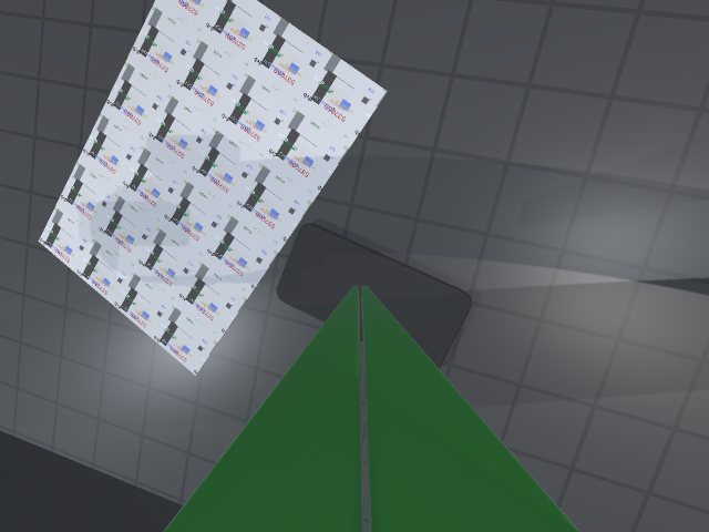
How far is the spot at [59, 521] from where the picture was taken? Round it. 138 cm
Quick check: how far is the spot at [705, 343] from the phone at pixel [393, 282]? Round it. 22 cm
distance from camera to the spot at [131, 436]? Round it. 30 cm
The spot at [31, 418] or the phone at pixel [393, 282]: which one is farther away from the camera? the spot at [31, 418]
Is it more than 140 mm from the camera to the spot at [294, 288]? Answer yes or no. yes
